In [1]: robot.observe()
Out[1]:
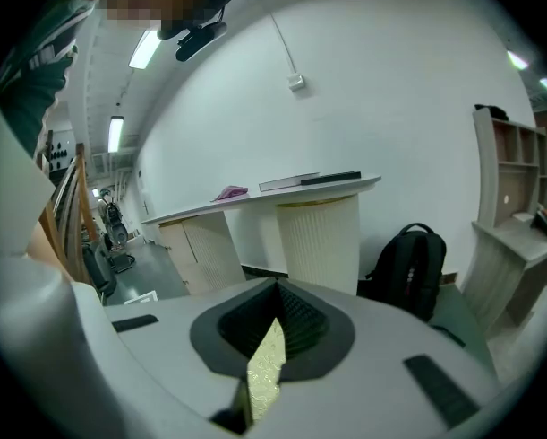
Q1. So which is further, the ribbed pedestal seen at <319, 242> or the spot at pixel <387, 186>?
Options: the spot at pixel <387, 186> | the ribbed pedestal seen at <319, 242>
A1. the spot at pixel <387, 186>

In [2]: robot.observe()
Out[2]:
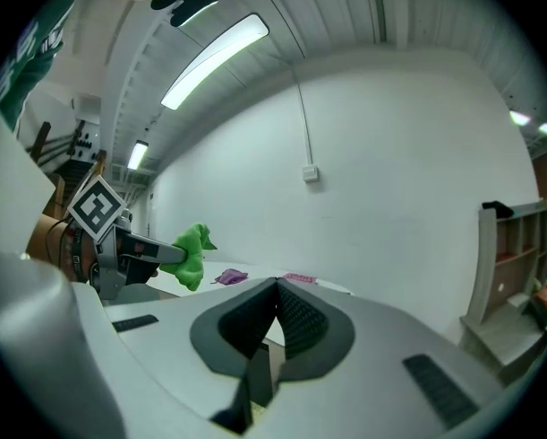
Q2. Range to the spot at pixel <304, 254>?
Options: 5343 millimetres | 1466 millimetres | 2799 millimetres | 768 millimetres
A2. 768 millimetres

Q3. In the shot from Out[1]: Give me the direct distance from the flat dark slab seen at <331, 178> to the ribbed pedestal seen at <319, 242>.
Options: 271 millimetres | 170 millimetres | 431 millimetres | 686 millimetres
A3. 170 millimetres

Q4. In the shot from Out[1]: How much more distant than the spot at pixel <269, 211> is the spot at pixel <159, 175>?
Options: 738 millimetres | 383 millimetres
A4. 738 millimetres

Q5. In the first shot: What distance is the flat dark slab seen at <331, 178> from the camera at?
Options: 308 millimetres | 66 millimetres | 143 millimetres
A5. 308 millimetres

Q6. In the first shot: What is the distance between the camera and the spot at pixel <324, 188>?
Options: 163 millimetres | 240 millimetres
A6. 240 millimetres

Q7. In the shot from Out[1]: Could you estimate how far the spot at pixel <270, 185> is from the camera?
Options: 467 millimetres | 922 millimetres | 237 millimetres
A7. 467 millimetres

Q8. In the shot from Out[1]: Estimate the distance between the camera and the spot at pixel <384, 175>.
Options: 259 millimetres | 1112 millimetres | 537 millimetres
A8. 537 millimetres

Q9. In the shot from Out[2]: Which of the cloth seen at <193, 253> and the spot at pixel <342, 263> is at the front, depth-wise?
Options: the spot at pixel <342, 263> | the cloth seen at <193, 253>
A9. the cloth seen at <193, 253>

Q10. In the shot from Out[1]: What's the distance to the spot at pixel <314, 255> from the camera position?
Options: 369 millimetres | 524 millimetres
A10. 369 millimetres

